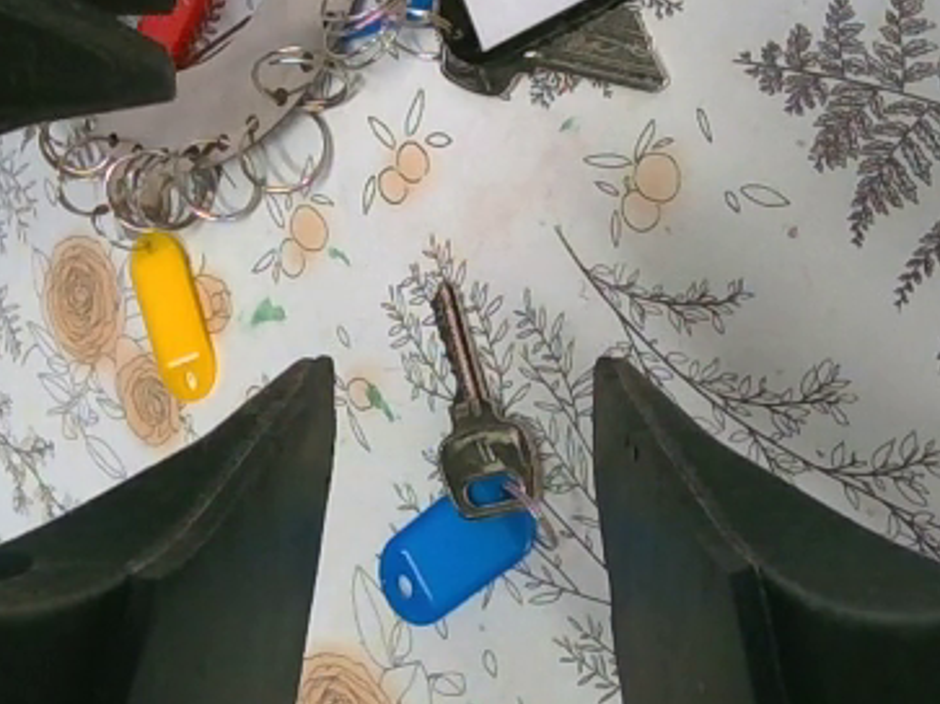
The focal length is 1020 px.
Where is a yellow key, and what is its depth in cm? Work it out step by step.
Location: (167, 288)
Opposite edges: (151, 235), (196, 400)
Size in the image = √((196 − 151)² + (400 − 235)²) = 171 px
True size ≈ 4.8 cm
Depth = focal length × true size / size in the image = 1020 × 4.8 / 171 = 28.6 cm
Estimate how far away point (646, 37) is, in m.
0.200
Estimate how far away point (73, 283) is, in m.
0.313
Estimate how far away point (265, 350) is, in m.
0.267
